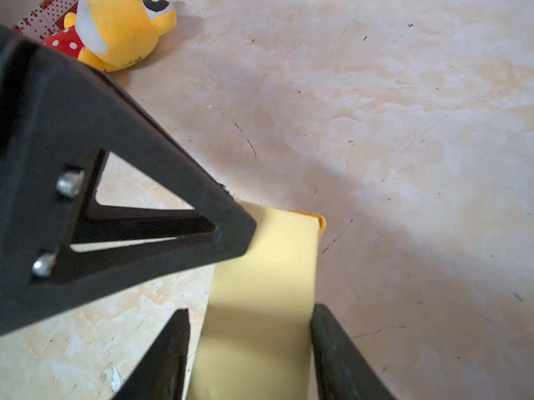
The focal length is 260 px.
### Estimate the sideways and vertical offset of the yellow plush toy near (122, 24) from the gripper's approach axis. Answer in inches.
It's 5in left and 4in up.

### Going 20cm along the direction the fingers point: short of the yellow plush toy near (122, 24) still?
Yep

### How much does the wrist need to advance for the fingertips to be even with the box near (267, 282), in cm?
1cm in the pointing direction.

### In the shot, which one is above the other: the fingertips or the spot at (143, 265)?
The spot at (143, 265) appears above the fingertips in the shot.

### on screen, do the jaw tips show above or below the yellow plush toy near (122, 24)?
The jaw tips appear below the yellow plush toy near (122, 24) in the camera image.

